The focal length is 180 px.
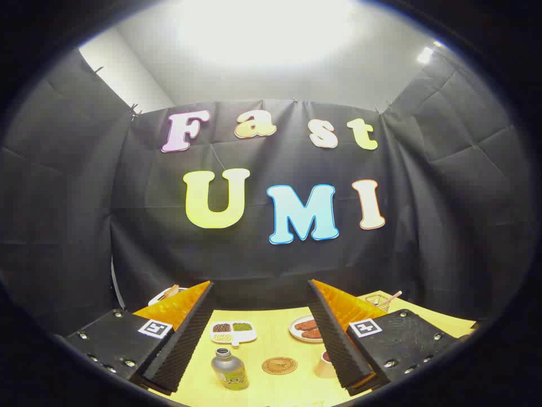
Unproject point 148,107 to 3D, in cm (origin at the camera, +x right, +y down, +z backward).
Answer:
(-129.7, -122.6, -141.4)

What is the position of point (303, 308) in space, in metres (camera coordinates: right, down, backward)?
(0.133, 0.469, -0.607)

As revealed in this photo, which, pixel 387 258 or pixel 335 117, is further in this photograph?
pixel 335 117

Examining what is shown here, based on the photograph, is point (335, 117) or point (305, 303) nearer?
point (305, 303)

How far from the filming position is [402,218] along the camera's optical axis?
845 millimetres

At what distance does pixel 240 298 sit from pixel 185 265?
0.289 metres

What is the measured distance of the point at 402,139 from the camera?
91.9cm

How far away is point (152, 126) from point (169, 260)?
0.899 m

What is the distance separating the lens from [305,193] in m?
0.834

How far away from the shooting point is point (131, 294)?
2.074ft

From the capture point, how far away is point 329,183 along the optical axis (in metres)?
0.863

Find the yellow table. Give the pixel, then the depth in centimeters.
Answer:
(268,338), 41.0 centimeters

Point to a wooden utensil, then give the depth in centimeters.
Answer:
(398, 294), 43.2 centimeters

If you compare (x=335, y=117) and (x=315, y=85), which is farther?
(x=315, y=85)

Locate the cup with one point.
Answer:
(324, 364)

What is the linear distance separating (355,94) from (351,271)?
6.818 ft

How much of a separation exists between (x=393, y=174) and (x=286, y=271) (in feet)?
2.847

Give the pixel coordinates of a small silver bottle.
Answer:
(230, 369)

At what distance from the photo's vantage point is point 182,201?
767 millimetres

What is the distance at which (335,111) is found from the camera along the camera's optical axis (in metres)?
1.032

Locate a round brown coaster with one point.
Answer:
[279,365]

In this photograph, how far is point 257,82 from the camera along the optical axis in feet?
5.568
